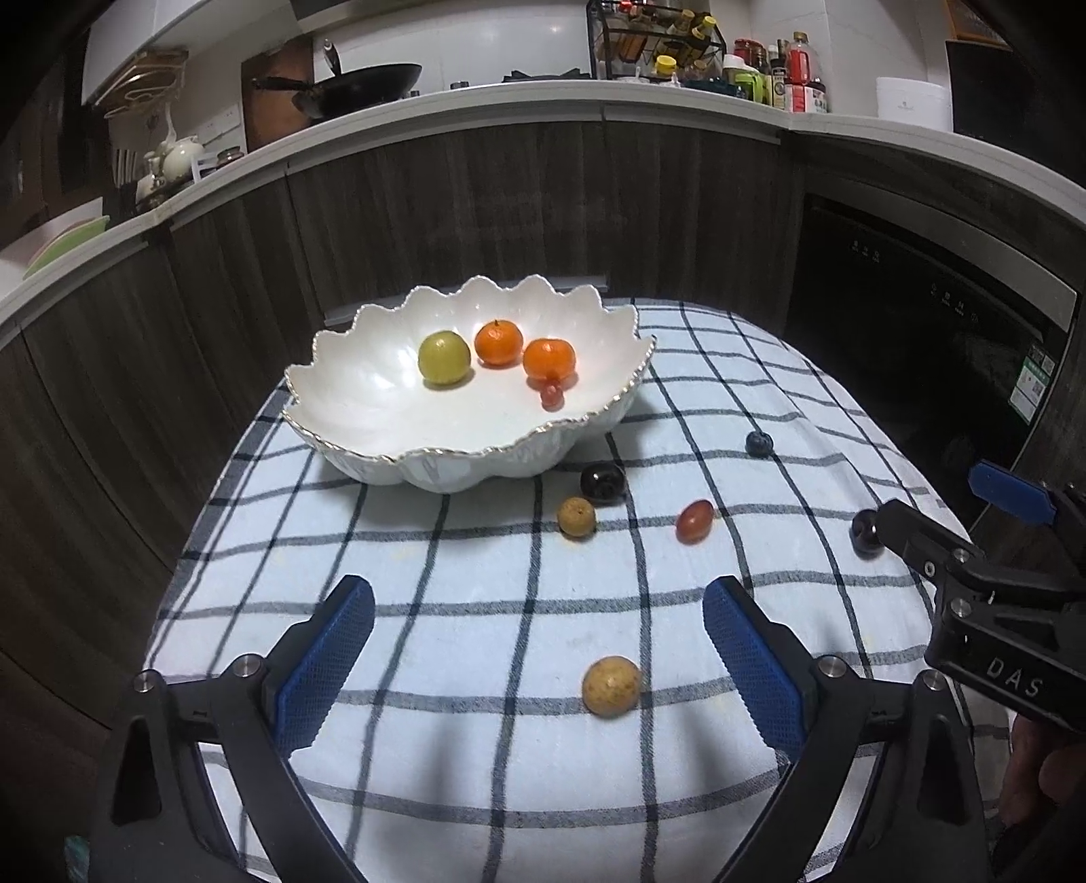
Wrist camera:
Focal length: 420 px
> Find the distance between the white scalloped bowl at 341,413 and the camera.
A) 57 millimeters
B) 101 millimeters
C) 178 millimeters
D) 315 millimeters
D)
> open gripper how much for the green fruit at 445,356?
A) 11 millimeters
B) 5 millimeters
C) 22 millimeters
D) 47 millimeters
D)
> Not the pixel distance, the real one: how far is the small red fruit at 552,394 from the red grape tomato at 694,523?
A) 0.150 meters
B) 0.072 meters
A)
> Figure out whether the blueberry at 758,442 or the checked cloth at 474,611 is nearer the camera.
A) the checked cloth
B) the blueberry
A)
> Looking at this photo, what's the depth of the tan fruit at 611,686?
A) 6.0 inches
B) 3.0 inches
A)
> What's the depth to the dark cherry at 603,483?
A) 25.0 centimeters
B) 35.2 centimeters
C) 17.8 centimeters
A)
